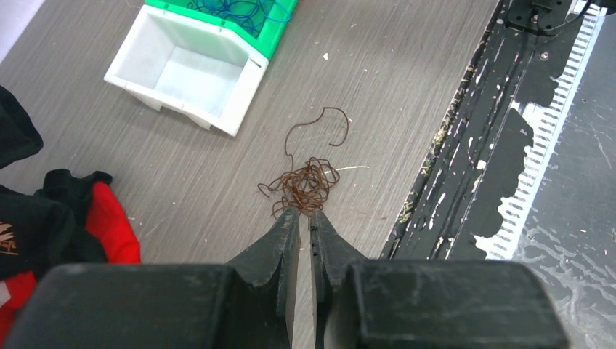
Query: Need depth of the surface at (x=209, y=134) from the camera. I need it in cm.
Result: approx. 46.3 cm
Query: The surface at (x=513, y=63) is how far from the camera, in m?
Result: approx. 0.430 m
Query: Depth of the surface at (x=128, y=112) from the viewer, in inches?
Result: approx. 19.2 in
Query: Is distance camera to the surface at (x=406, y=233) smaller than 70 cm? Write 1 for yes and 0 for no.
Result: 1
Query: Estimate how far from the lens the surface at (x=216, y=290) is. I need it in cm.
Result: approx. 3.5 cm
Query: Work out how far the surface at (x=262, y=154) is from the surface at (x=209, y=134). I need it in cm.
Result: approx. 8.8 cm
